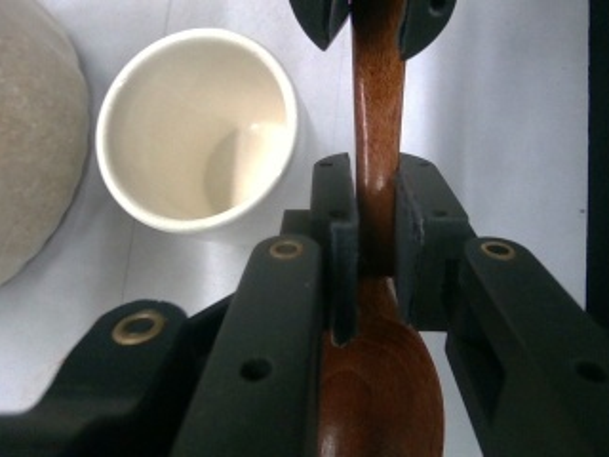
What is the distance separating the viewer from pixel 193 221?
0.121m

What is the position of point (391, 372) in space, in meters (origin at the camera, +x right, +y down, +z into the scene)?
(0.021, 0.035, 0.100)

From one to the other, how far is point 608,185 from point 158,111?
223mm

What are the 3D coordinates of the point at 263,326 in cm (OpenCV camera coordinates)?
(-0.6, 1.4, 6.1)

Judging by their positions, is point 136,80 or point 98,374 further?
point 136,80

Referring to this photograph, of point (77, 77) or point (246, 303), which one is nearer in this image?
point (246, 303)

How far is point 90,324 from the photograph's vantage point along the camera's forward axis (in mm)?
202

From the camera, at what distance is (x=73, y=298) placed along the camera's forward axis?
0.674 ft

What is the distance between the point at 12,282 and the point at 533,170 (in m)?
0.250

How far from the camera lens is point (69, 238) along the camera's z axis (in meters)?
0.210

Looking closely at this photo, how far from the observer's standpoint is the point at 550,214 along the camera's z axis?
164mm

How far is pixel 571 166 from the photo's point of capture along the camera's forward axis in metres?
0.165

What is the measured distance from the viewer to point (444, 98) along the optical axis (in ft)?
0.594

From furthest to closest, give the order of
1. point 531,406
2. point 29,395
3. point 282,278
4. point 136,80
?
point 29,395, point 136,80, point 282,278, point 531,406

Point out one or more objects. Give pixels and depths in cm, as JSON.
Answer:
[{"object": "small empty cream cup", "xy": [195, 128], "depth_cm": 17.0}, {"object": "brown wooden spoon", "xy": [375, 124], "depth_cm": 9.4}]

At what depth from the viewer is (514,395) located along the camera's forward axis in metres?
0.055

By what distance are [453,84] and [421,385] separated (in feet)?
0.452

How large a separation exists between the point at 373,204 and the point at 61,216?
0.522 ft
